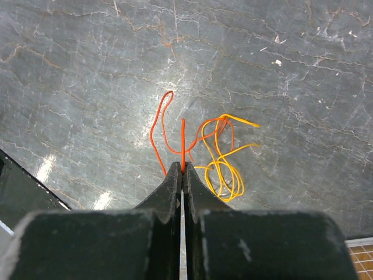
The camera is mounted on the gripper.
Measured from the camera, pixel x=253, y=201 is 293 mm away.
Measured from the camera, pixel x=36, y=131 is 359 mm away.
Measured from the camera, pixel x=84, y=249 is 30 mm away.
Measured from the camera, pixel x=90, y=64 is 316 mm away.
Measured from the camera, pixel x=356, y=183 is 260 mm away.
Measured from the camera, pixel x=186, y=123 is 297 mm away.
